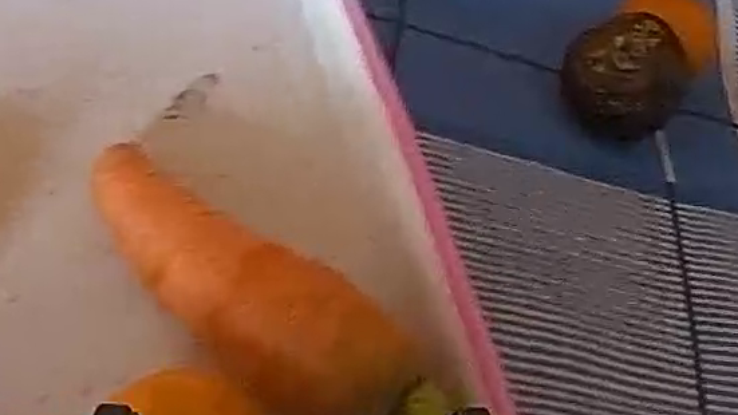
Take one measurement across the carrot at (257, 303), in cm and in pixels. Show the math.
True size ≈ 2.6 cm
Edge pixels: (216, 355), (298, 253)
Size in the image = √((298 − 216)² + (355 − 253)²) = 131 px
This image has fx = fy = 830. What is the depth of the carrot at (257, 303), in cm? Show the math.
Distance = focal length × true size ÷ size in the image = 830 × 2.6 ÷ 131 = 16.5 cm
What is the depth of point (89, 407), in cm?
16.2
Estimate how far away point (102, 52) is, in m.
0.237
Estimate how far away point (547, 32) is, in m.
0.281
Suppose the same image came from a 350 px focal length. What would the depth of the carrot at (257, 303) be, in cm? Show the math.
Distance = focal length × true size ÷ size in the image = 350 × 2.6 ÷ 131 = 6.9 cm
